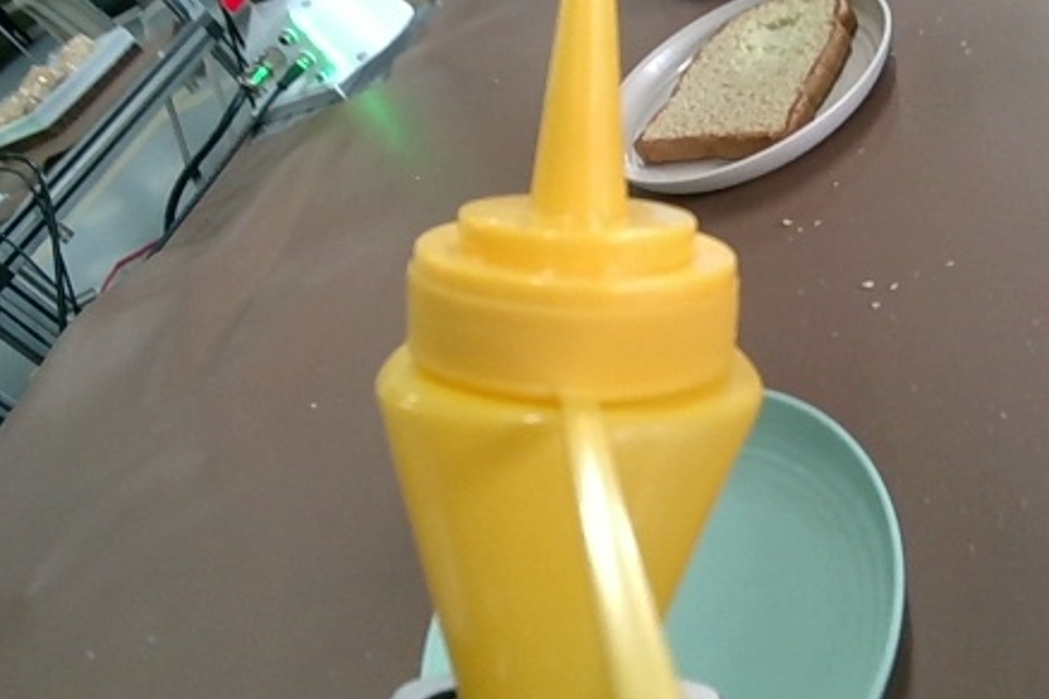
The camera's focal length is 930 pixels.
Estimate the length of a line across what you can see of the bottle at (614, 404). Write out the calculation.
Actual size ≈ 3.8 cm
Endpoints: (396, 459), (753, 370)
Size in pixels = √((753 - 396)² + (459 - 370)²) = 368 px
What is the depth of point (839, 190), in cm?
49.5
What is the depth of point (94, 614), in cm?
55.9
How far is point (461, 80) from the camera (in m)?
0.88
